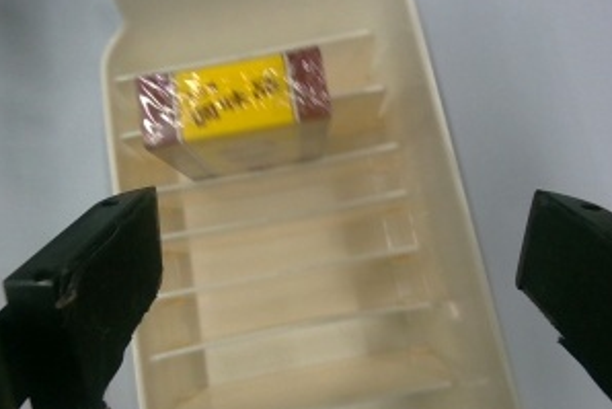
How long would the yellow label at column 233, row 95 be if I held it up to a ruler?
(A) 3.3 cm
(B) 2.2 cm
(A) 3.3 cm

